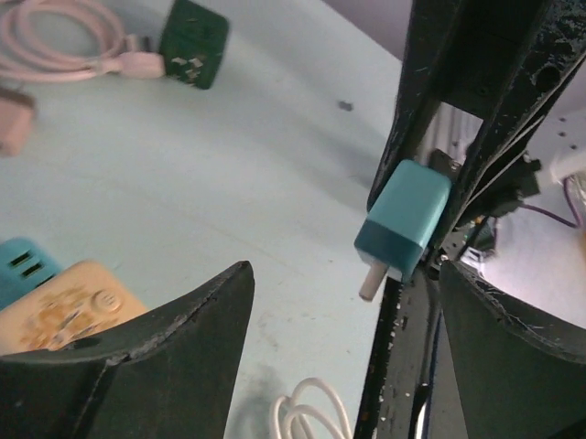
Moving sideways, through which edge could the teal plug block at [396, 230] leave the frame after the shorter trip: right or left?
right
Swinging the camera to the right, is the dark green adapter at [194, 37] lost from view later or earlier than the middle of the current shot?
earlier
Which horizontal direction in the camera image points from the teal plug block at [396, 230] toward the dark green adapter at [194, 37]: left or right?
left
